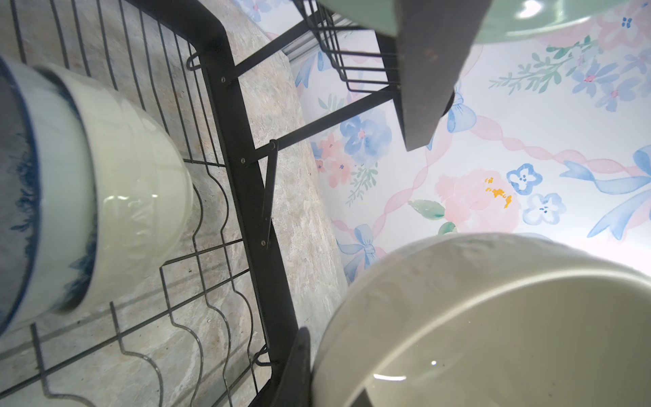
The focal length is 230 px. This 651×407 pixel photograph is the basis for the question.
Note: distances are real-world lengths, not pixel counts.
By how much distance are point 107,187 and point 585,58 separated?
2.496ft

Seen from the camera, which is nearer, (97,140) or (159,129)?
(97,140)

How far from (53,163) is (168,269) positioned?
0.542 feet

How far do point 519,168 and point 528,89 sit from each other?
15.8 centimetres

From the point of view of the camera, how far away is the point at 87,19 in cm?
20.4

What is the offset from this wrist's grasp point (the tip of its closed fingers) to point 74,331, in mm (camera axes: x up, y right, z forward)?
(-26, -166, 59)

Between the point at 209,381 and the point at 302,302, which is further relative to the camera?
the point at 302,302

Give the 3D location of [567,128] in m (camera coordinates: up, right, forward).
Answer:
(0.158, 0.515, 0.473)

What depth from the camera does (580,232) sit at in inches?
18.94

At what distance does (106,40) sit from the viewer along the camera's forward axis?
0.21m

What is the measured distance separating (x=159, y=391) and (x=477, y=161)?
66.5cm

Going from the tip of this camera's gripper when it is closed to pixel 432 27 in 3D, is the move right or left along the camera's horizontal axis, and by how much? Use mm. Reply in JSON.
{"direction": "right", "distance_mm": 24}

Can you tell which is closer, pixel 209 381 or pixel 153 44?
pixel 209 381

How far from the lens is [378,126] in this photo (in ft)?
2.03

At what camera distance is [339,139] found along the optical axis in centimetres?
66.3

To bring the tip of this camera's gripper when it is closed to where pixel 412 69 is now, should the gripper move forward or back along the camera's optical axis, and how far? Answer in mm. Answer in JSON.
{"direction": "back", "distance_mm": 33}

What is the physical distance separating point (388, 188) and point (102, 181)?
1.982 ft

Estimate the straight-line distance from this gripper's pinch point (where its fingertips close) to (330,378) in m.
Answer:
0.04

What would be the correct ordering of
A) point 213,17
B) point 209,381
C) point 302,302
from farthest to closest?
point 302,302 > point 213,17 > point 209,381

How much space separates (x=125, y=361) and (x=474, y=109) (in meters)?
0.70

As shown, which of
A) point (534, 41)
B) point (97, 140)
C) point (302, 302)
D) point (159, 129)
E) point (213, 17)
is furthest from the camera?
point (534, 41)

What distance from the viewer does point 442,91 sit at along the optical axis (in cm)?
7.9

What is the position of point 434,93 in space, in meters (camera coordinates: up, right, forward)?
(0.038, 0.040, 0.080)

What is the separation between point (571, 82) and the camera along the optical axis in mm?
464

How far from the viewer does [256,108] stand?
42.8cm

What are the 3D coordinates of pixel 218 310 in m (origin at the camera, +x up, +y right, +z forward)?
(-0.105, -0.113, 0.252)

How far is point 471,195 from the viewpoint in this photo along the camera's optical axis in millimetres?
552
